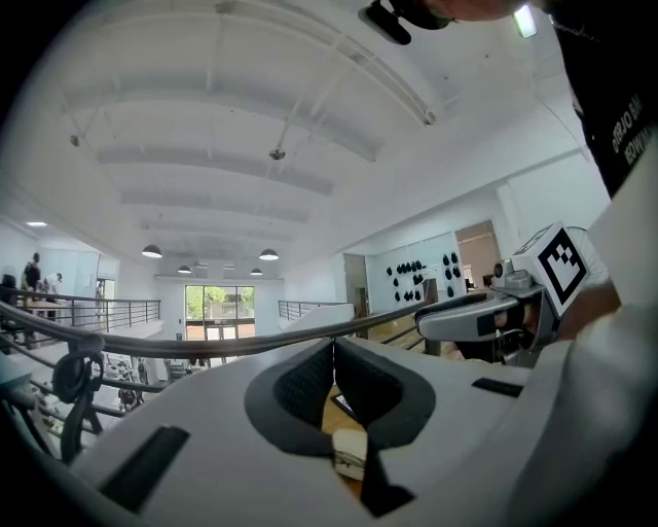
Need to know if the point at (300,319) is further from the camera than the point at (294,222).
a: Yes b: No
b
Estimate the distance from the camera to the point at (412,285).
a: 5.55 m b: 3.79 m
b
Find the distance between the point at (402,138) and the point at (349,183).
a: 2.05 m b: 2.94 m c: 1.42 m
c
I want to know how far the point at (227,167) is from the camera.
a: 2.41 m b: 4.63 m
a
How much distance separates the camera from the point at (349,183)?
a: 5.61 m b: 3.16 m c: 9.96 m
b
